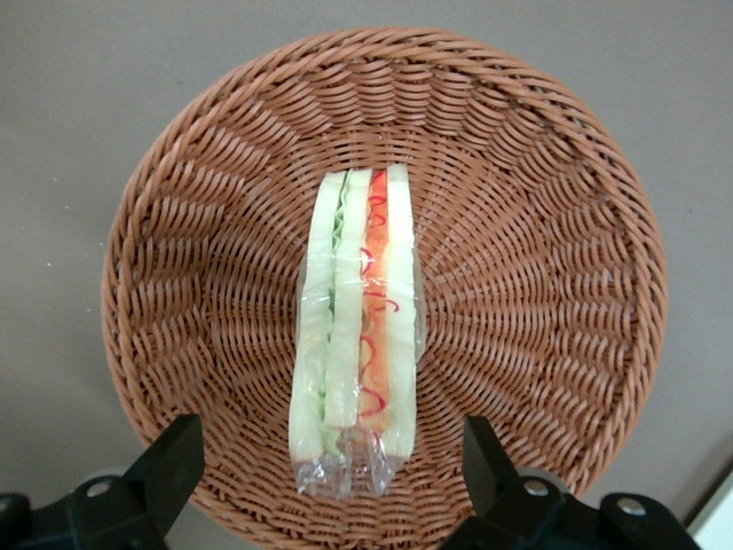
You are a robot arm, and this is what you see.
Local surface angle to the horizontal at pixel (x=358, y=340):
44°
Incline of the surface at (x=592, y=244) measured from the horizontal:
63°
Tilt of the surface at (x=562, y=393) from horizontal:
63°
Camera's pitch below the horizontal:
81°
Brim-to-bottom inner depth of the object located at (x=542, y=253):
5cm
